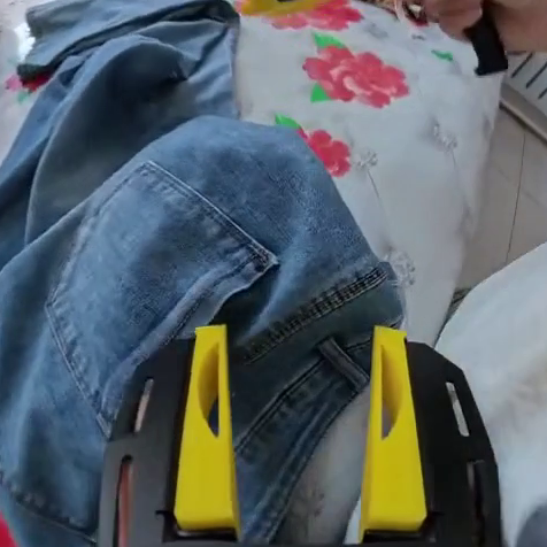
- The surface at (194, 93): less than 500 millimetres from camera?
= Yes
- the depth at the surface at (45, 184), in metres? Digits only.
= 0.256
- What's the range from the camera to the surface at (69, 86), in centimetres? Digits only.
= 31.5
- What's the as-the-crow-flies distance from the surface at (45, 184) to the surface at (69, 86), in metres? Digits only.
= 0.156
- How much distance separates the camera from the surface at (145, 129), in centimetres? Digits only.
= 30.1
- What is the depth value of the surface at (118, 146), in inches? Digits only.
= 11.4
